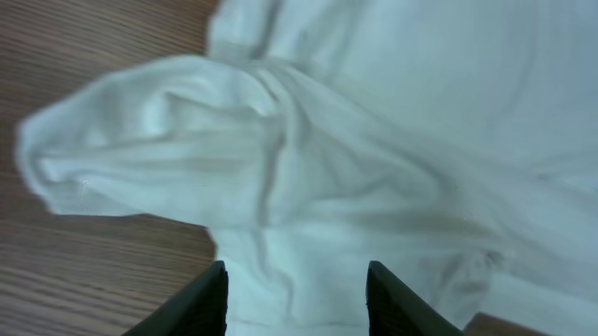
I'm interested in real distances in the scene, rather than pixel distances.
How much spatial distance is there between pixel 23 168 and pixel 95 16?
0.096 m

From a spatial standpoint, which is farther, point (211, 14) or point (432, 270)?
point (432, 270)

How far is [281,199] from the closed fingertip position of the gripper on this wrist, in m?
0.096

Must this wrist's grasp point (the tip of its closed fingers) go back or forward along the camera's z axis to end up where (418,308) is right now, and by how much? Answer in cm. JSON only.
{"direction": "back", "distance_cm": 3.1}

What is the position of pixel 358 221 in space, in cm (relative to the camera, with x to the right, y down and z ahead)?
(3.8, 3.4, 19.6)

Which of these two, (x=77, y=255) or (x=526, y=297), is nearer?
(x=77, y=255)

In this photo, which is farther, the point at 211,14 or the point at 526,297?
the point at 526,297

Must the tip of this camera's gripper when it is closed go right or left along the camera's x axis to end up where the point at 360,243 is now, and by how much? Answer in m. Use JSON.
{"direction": "right", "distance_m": 0.040}

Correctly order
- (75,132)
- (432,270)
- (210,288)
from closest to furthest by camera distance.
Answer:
(210,288) → (75,132) → (432,270)

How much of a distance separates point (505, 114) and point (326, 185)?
132 mm

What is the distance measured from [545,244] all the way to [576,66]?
12.5cm

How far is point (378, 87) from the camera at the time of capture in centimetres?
19.3

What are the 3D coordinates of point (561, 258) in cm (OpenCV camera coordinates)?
(18.7, 6.4, 21.5)

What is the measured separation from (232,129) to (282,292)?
4.24 inches

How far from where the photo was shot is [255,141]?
186 mm

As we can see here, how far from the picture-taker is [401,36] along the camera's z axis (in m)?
0.193

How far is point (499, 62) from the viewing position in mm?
201

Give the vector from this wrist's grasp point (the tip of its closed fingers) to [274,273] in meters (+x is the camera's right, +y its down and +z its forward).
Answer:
(-0.015, 0.033, 0.096)

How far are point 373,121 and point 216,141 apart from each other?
9.9cm

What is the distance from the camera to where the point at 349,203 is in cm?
19.5

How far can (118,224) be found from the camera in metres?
0.179

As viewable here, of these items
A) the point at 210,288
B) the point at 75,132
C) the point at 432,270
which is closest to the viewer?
the point at 210,288

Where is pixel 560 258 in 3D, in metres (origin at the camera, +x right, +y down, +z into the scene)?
(0.186, 0.064, 0.215)

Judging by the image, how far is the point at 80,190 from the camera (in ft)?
0.577

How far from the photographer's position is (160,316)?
6.1 centimetres

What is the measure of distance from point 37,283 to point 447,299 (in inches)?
10.13

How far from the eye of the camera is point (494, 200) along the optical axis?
0.206 metres
